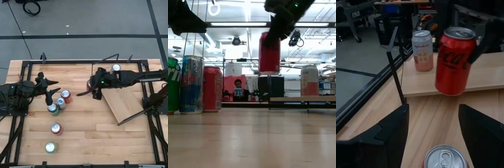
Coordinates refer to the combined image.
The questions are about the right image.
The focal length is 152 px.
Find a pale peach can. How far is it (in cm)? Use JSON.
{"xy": [422, 50], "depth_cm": 47.0}
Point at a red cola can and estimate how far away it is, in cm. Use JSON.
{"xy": [454, 60], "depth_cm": 26.3}
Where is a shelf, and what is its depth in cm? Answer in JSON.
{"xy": [481, 72], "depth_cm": 48.3}
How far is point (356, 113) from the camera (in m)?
0.45
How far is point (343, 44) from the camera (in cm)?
351.8
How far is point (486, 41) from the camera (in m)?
0.24
